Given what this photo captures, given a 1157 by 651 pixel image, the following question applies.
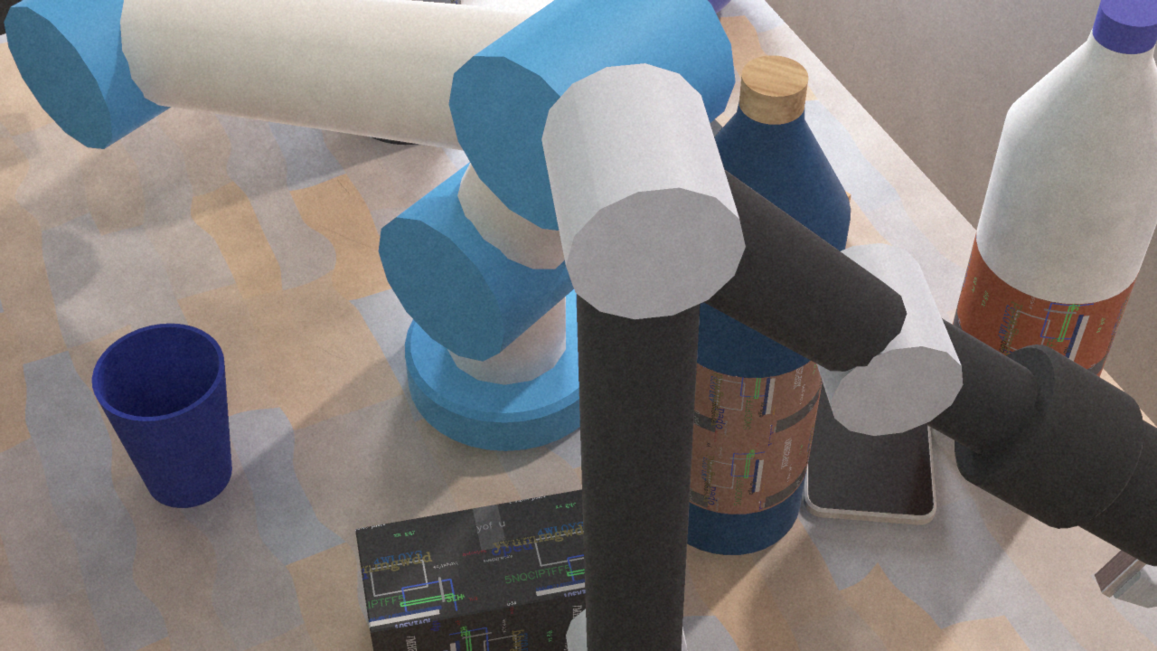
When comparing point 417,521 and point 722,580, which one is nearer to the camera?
point 417,521

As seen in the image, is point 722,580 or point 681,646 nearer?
point 681,646

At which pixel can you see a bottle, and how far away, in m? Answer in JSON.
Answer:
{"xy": [1069, 200], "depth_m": 0.765}

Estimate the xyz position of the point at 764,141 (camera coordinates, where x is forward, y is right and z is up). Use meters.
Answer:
(0.702, 0.085, 0.084)

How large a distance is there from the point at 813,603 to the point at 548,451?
0.611ft

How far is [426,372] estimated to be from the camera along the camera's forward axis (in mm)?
940

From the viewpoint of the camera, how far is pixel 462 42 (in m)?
0.768

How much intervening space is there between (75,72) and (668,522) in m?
0.504

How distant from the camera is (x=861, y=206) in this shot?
1.095 meters

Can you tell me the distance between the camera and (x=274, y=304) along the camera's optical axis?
1.029m

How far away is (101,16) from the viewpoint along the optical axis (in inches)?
35.49

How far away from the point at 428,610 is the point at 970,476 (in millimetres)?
276

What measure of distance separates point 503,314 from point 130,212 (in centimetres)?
37.7

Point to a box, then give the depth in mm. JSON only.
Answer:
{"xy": [476, 577], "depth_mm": 788}

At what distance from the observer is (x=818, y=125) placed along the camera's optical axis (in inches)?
45.53

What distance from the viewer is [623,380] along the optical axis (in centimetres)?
53.3

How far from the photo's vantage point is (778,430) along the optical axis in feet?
2.669

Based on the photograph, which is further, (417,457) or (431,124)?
(417,457)

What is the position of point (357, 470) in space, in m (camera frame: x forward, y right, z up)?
(0.933, -0.134, -0.088)
